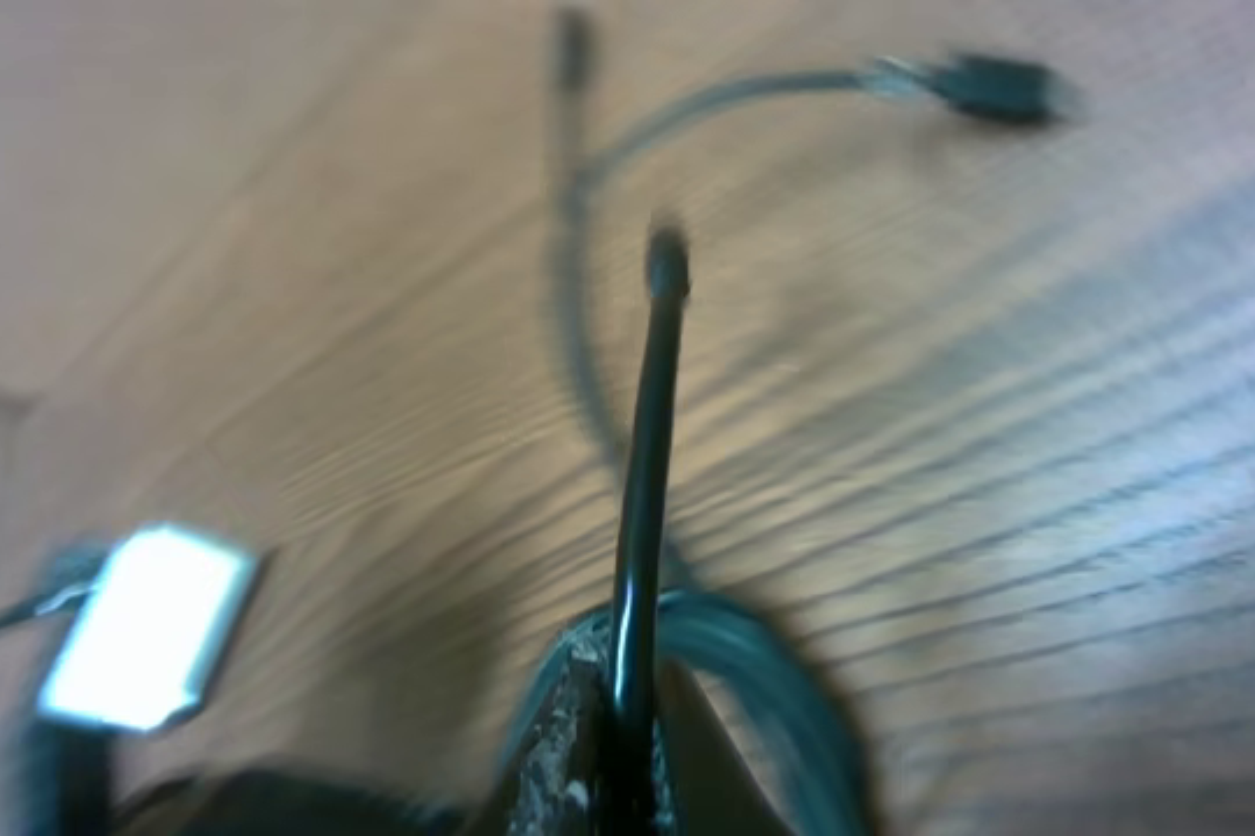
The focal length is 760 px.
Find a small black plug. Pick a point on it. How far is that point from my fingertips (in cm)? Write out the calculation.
Where the fingertips would meet: at (642, 689), depth ~ 9.5 cm
Small black plug: at (993, 89), depth ~ 17.1 cm
Ahead = object depth - fingertip depth = 17.1 - 9.5 = 7.6 cm
Right of the fingertips ~ 8.0 cm
Down from the fingertips ~ -10.9 cm
Total distance = sqrt(ahead**2 + right**2 + down**2) = sqrt(7.6**2 + 8.0**2 + (-10.9)**2) = 15.5 cm
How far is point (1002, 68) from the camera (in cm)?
17.1
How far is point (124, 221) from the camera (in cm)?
49.9
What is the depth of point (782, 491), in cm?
18.6
